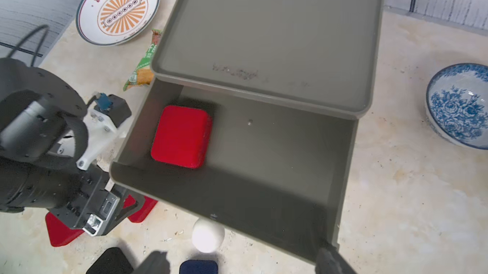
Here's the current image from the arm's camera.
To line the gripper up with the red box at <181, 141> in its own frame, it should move 6.4 centimetres left and 4.3 centimetres down.
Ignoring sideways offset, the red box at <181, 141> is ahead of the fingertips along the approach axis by 14.4 centimetres.
